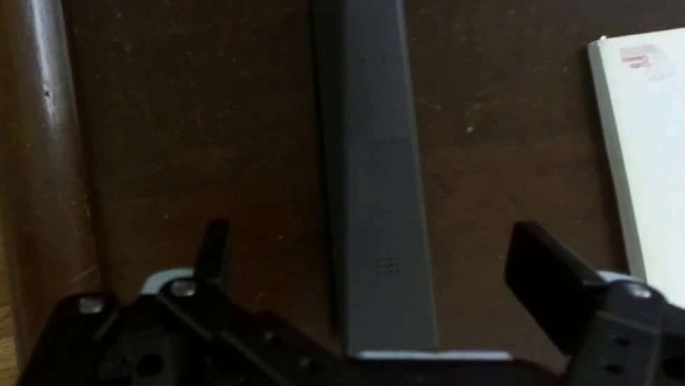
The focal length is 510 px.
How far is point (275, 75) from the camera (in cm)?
25.3
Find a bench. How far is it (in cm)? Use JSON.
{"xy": [206, 97], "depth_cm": 24.9}
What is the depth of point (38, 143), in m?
0.22
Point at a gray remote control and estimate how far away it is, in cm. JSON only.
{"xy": [377, 132], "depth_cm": 23.5}
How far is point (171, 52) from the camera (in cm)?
24.9
